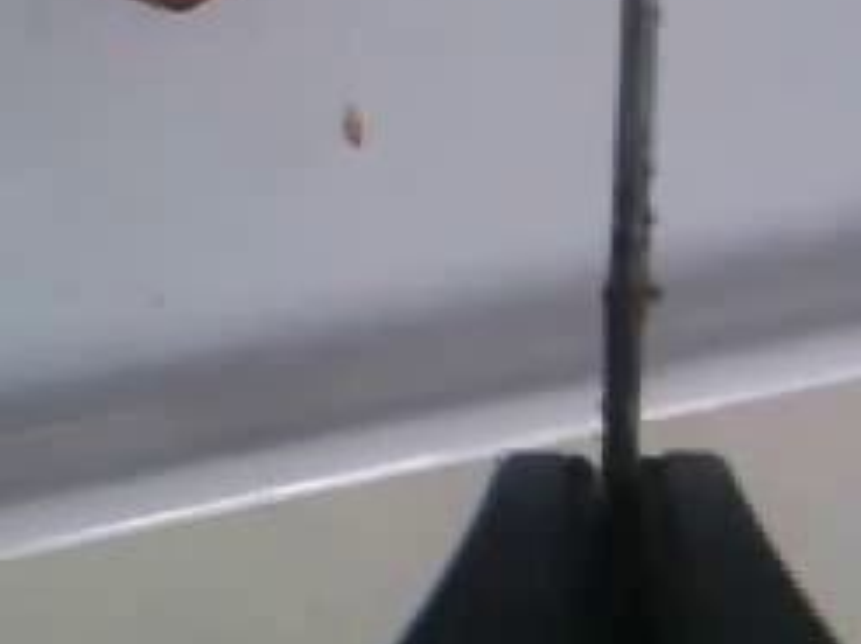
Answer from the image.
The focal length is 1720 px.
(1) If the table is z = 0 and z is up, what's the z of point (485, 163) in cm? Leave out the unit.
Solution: 0.0
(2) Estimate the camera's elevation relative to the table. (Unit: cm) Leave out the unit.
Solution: 22.8
